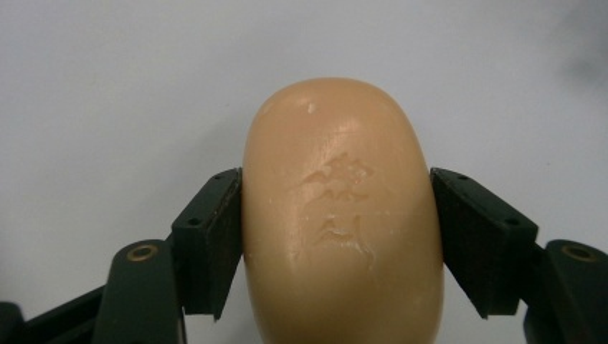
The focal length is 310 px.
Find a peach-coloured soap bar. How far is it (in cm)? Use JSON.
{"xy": [343, 242], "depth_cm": 7.6}
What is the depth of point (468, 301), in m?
0.14
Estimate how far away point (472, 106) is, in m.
0.17
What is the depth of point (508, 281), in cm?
6.8
